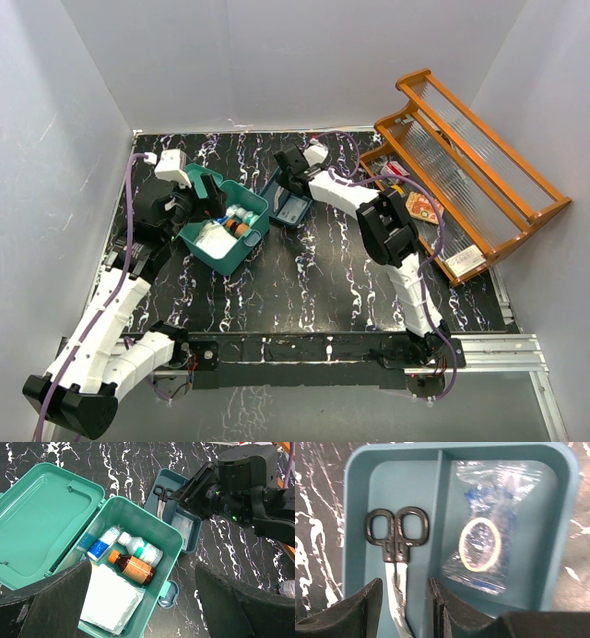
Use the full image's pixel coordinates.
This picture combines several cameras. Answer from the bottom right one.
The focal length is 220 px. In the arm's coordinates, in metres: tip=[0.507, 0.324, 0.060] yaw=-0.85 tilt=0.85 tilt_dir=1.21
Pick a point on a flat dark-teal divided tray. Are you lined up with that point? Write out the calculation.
Flat dark-teal divided tray: pixel (399, 485)
Where the gripper would land if lowered straight down: (426, 571)
Error right in the image ≈ -0.025 m
Error up in the image ≈ 0.072 m
Image right, in the arm's axes = (cos(yaw), sin(yaw)) = (cos(-0.85), sin(-0.85)) = (0.660, -0.751)
Image up, in the arm's axes = (-sin(yaw), cos(yaw)) = (0.751, 0.660)
Move = error right × image right + error up × image up = -0.025 × (0.660, -0.751) + 0.072 × (0.751, 0.660) = (0.038, 0.066) m
Goal = tip + move = (0.507, 0.324) + (0.038, 0.066) = (0.545, 0.390) m
Length of the move = √(0.038² + 0.066²) = 0.076 m
Lined up (within 0.02 m)? 0.076 ≥ 0.02, so no
